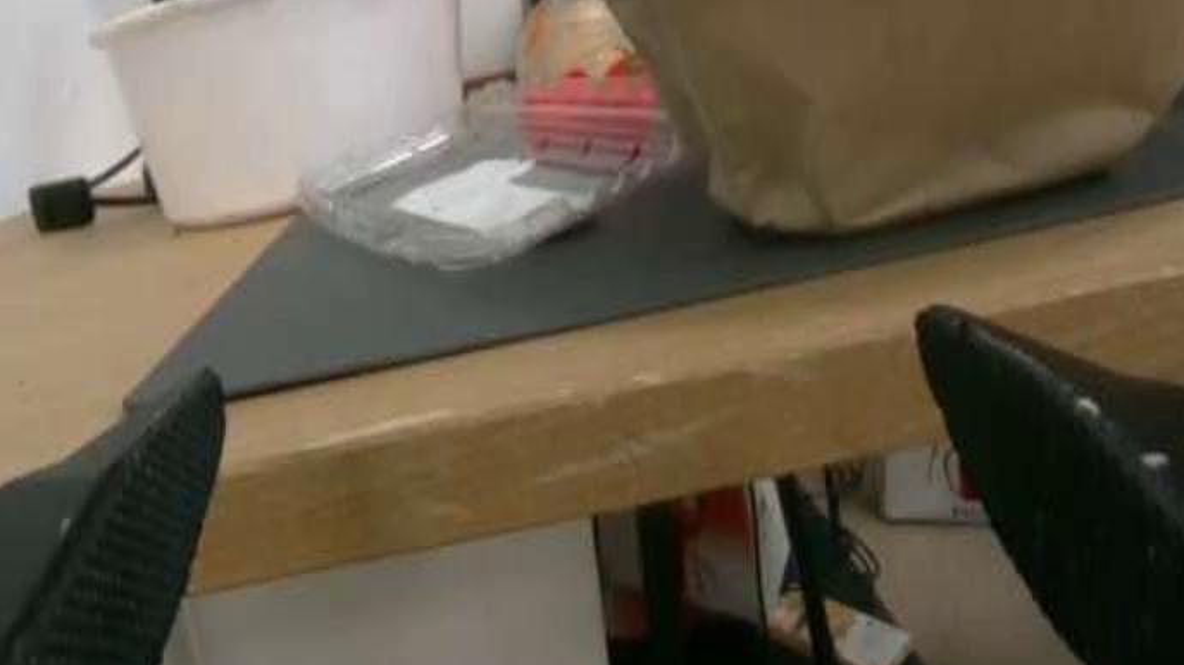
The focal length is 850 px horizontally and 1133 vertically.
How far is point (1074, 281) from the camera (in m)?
0.186
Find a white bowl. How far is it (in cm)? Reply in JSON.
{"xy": [288, 87], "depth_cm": 43.8}
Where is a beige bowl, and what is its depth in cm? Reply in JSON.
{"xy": [945, 26], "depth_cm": 19.4}
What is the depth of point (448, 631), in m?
0.941
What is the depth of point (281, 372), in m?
0.228
